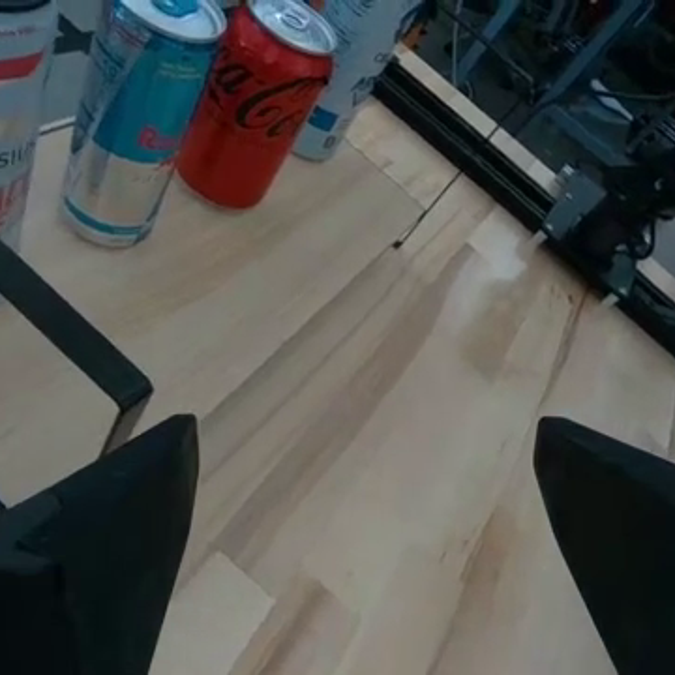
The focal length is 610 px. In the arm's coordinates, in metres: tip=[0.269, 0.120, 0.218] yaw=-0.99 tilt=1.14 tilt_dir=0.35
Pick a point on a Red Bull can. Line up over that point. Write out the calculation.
Red Bull can: at (156, 34)
Where the gripper would land: below the picture
Offset right in the picture ~ -0.070 m
Offset up in the picture ~ 0.200 m
Picture right, in the arm's axes = (cos(yaw), sin(yaw)) = (cos(-0.99), sin(-0.99)) = (0.549, -0.836)
Picture up, in the arm's axes = (-sin(yaw), cos(yaw)) = (0.836, 0.549)
Move = offset right * picture right + offset up * picture up = -0.070 * (0.549, -0.836) + 0.200 * (0.836, 0.549) = (0.129, 0.168) m
Target = tip + move = (0.269, 0.120) + (0.129, 0.168) = (0.398, 0.288) m
Distance to move = sqrt(0.129**2 + 0.168**2) = 0.212 m
Already lined up (within 0.02 m)? 0.212 >= 0.02, so no
